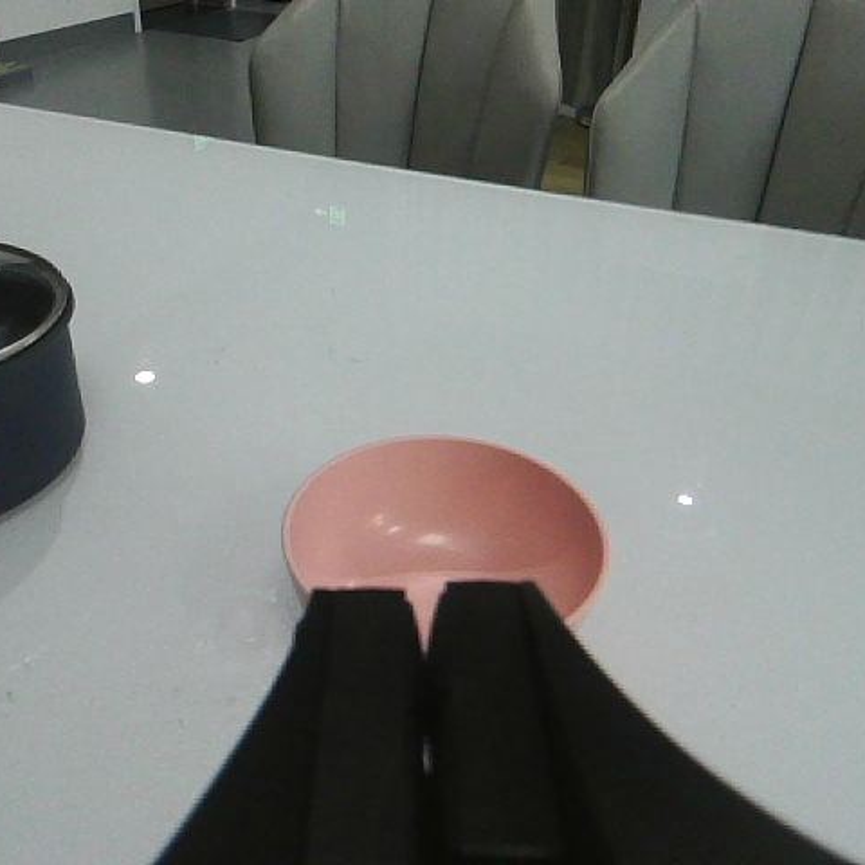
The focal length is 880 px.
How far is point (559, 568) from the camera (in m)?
0.391
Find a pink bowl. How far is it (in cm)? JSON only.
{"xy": [415, 514], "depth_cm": 41.3}
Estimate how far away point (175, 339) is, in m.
0.611
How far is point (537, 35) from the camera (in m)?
1.236
